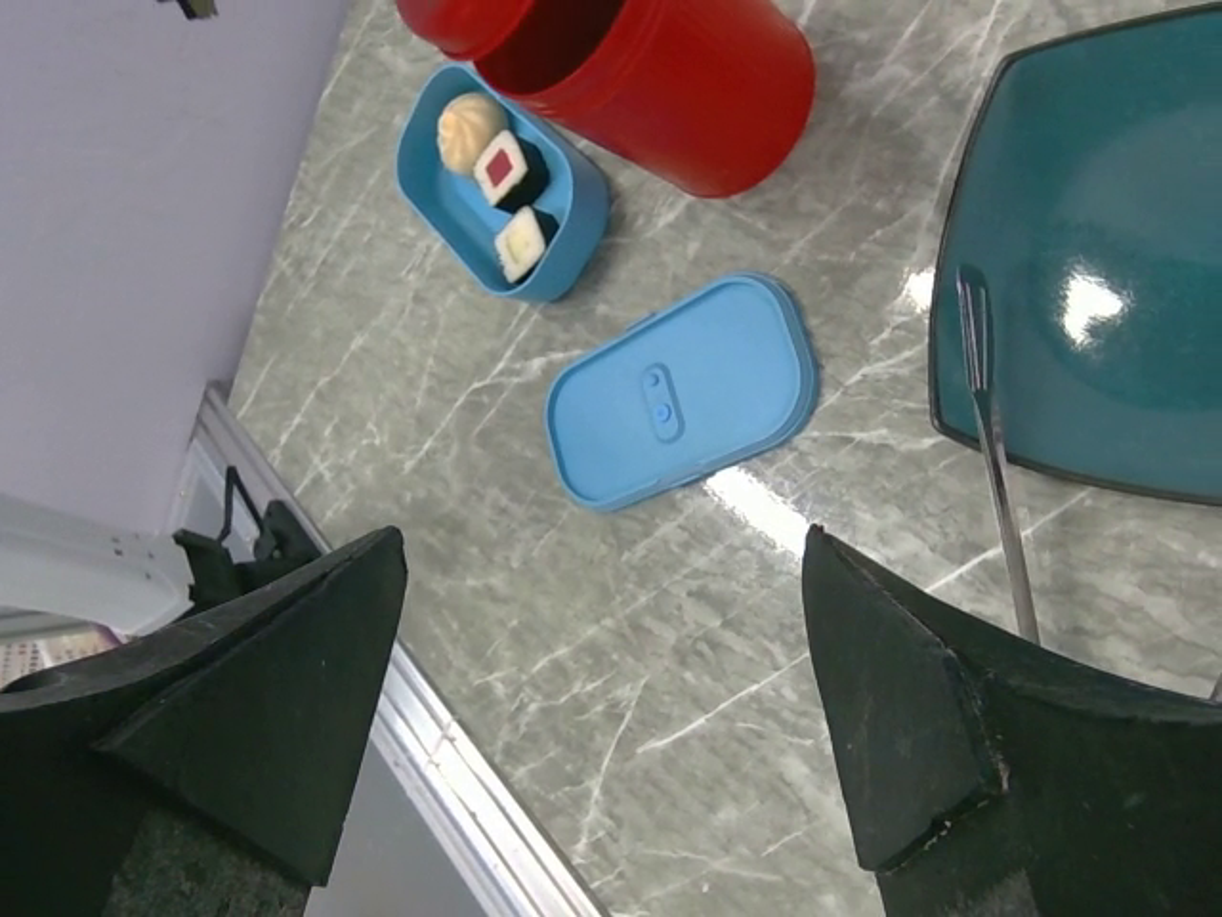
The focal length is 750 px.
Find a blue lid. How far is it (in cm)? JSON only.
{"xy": [680, 390], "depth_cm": 44.3}
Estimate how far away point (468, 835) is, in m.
0.561
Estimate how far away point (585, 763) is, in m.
0.494
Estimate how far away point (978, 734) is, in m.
0.074
